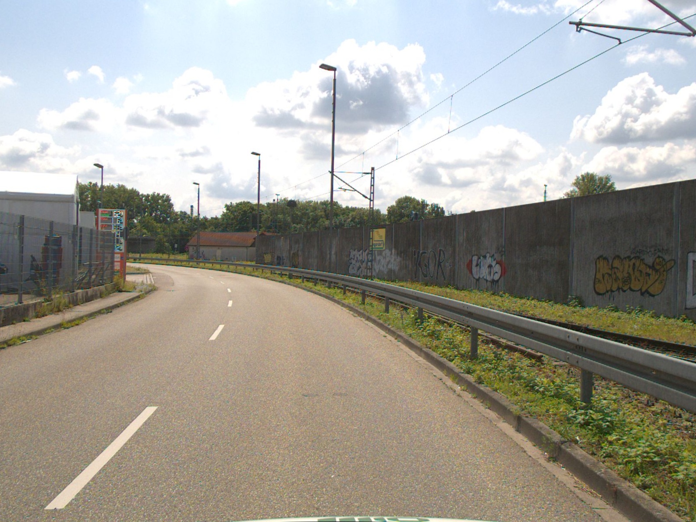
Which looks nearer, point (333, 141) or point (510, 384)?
point (510, 384)

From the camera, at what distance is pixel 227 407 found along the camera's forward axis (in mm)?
6903

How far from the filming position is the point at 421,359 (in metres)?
10.2

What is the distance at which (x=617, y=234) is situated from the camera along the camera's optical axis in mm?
24596

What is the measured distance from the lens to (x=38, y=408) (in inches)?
268

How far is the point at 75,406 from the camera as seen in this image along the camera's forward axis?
23.0ft

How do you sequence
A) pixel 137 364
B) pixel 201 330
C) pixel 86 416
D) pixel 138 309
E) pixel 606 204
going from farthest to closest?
1. pixel 606 204
2. pixel 138 309
3. pixel 201 330
4. pixel 137 364
5. pixel 86 416

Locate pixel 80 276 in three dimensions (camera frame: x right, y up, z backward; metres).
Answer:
(-8.15, -0.45, -21.25)

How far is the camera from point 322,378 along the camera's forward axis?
856 cm

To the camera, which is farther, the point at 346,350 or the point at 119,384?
the point at 346,350

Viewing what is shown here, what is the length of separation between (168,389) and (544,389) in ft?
13.3

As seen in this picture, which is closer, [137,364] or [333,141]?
[137,364]

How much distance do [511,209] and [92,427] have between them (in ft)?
93.4

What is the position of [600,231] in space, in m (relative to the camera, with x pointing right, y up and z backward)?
(9.11, 1.02, -25.53)

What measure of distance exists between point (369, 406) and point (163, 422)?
200cm

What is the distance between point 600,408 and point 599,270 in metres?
20.9

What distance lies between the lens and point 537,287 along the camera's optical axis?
30.1 m

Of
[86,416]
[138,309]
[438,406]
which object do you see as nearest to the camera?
[86,416]

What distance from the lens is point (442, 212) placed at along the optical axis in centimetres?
4132

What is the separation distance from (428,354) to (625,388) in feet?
14.2

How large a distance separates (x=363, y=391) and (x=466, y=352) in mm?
2977

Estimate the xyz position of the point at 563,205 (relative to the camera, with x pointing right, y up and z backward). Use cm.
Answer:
(859, 210, -2816)

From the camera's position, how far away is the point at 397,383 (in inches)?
324
